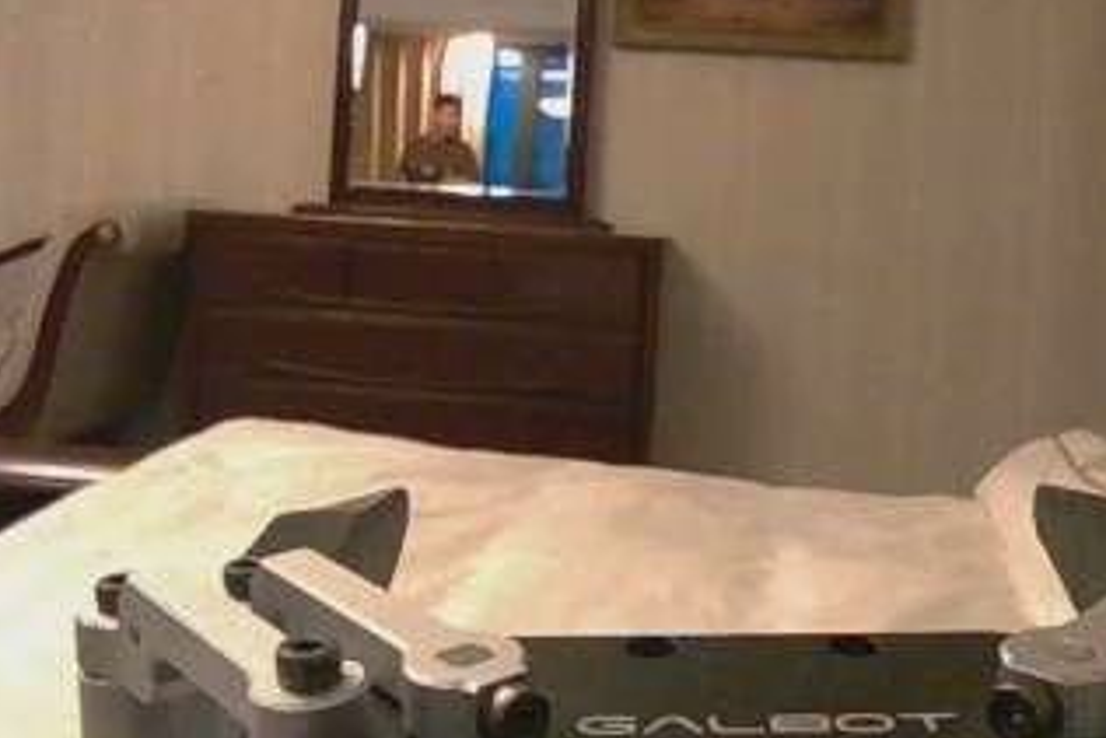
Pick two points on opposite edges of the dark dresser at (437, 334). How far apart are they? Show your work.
Actual size ≈ 109.7 cm
Edge pixels: (188, 319), (652, 348)
Size in the image = √((652 − 188)² + (348 − 319)²) = 465 px
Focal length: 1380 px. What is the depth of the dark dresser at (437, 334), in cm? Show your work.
Depth = focal length × actual size / size in the image = 1380 × 109.7 / 465 = 325.6 cm
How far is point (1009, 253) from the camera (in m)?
3.64
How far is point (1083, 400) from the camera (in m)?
3.63
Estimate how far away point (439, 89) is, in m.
3.66
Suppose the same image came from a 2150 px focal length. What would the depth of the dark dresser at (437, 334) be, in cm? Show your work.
Depth = focal length × actual size / size in the image = 2150 × 109.7 / 465 = 507.2 cm
